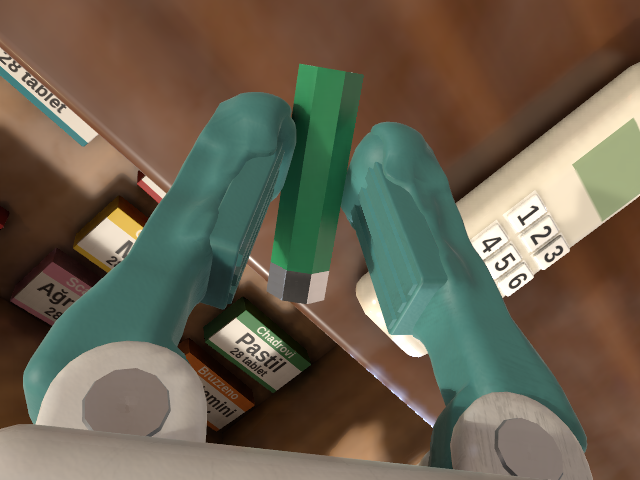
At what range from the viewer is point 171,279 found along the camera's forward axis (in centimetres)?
8.0

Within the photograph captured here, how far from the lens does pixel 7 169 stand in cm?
37.5

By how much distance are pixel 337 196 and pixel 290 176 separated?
0.035 ft

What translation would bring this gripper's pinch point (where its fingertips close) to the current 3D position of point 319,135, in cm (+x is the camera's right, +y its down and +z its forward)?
(0.0, -0.2, -0.9)

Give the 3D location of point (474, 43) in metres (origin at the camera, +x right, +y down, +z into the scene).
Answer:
(0.056, -0.071, 0.206)

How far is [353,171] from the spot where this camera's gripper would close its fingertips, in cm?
1.0

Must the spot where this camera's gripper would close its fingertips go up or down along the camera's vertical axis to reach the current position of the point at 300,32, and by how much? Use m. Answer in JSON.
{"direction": "up", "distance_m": 0.050}

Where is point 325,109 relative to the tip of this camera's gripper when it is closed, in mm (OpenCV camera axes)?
(1, -7, -10)

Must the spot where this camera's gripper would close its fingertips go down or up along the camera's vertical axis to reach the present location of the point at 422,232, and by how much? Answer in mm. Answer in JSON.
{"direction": "down", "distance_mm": 17}

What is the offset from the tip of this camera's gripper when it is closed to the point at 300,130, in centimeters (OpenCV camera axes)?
(-0.4, -0.3, -0.7)

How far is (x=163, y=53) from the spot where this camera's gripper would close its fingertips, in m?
0.088

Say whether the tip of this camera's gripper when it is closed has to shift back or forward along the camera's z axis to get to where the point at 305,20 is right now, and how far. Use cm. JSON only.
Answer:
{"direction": "forward", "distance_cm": 6.5}

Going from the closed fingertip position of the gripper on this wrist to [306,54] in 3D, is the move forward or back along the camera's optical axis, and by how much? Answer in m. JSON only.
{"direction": "forward", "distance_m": 0.071}

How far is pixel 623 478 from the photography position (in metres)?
0.395

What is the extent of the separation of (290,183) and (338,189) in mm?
10

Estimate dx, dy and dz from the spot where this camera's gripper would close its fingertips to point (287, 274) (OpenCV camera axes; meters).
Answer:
(-0.007, 0.026, 0.000)

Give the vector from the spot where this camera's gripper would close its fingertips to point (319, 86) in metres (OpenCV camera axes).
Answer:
(0.000, -0.011, -0.012)

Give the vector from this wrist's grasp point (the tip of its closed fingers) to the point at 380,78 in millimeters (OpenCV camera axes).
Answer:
(22, -39, 82)

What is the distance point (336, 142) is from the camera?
0.114 m

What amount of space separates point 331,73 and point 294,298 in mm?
47
